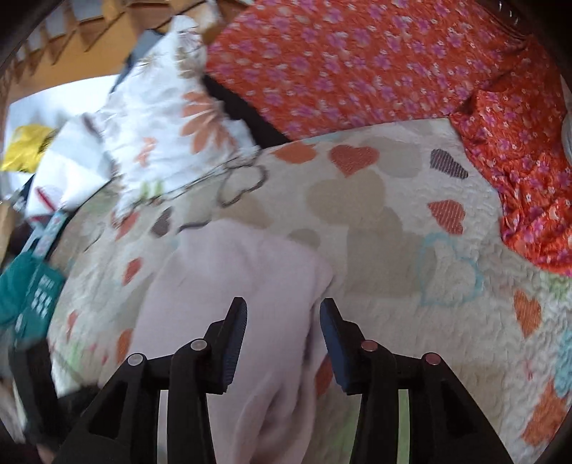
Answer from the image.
[request] At what distance from the camera does point column 345, row 117 appear? (Unit: cm) Tell me briefly.
[reply] Roughly 40.9 centimetres from the viewpoint.
[request] At what distance from the camera does point column 379, row 307 appear? (Unit: cm) Tell me briefly.
[reply] Roughly 19.9 centimetres from the viewpoint.
[request] At what distance from the camera does point column 153, row 81 appear? (Unit: cm) Tell me briefly.
[reply] Roughly 31.2 centimetres from the viewpoint.
